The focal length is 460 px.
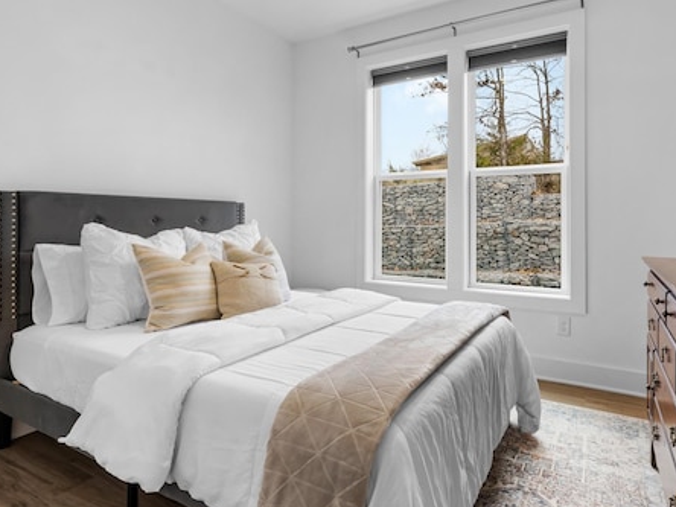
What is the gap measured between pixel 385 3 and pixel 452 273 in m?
2.09

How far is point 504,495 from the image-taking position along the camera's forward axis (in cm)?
183

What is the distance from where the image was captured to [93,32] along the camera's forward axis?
2716mm

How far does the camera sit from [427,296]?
11.6 ft

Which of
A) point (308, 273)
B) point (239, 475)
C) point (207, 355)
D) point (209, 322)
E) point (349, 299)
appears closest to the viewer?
point (239, 475)

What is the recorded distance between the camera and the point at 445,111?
3515mm

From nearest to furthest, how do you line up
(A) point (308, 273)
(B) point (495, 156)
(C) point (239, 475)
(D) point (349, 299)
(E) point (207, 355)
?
(C) point (239, 475)
(E) point (207, 355)
(D) point (349, 299)
(B) point (495, 156)
(A) point (308, 273)

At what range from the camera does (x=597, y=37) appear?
9.14 feet

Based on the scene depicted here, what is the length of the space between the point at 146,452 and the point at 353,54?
3325mm

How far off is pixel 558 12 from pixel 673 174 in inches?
50.5

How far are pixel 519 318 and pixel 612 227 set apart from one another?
0.87 m

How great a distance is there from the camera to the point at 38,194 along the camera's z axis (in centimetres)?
240

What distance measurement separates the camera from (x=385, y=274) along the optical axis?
3896 mm

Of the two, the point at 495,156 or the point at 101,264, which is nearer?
the point at 101,264

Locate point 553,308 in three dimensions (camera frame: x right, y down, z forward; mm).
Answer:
(1470, 371, 3034)

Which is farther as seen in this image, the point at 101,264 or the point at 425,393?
the point at 101,264

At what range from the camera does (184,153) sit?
327cm

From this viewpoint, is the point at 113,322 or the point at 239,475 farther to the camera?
the point at 113,322

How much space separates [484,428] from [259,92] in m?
3.15

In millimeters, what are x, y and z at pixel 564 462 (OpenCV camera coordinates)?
(1036, 950, 2055)

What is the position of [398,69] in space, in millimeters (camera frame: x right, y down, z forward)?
(498, -1506, 3669)

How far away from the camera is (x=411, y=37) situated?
348 centimetres

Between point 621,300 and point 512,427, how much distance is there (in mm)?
1139
